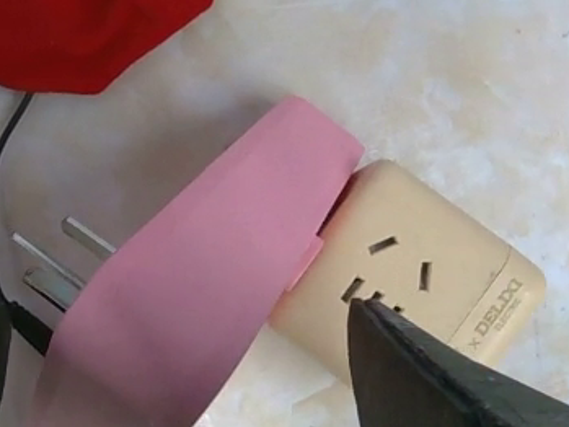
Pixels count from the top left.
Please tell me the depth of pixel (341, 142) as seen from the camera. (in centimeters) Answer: 20.3 cm
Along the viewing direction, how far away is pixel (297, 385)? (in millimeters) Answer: 249 mm
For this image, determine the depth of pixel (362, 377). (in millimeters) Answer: 143 mm
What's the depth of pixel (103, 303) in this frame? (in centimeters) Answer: 12.2 cm
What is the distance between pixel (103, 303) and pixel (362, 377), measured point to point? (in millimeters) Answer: 54 mm
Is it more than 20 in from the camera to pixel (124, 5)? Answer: no
